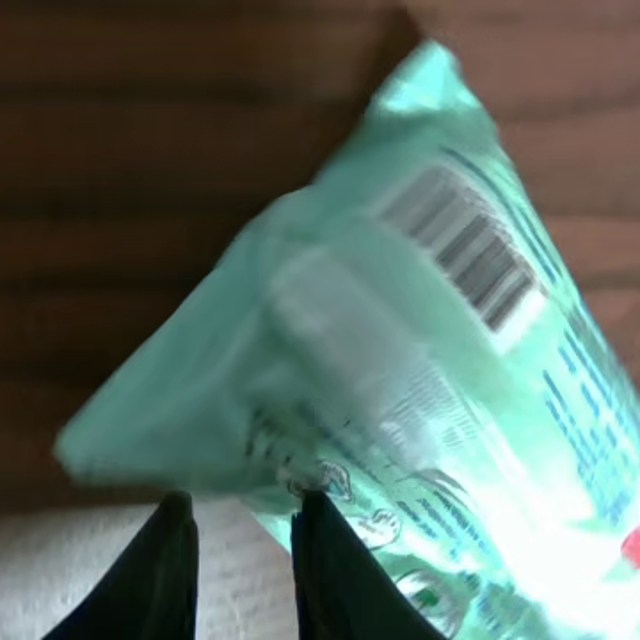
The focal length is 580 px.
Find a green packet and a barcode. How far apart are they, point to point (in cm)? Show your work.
Green packet: pixel (381, 367), depth ≈ 8.0 cm
Barcode: pixel (440, 212), depth ≈ 8.5 cm
Gap in the image plane ≈ 2.4 cm
Depth gap = 8.5 − 8.0 = 0.5 cm
Straight-line distance = √(gap in the image plane² + depth gap²) = √(2.4² + 0.5²) = 2.5 cm
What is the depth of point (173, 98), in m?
0.09
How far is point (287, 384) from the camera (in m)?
0.08
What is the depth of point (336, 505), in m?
0.09
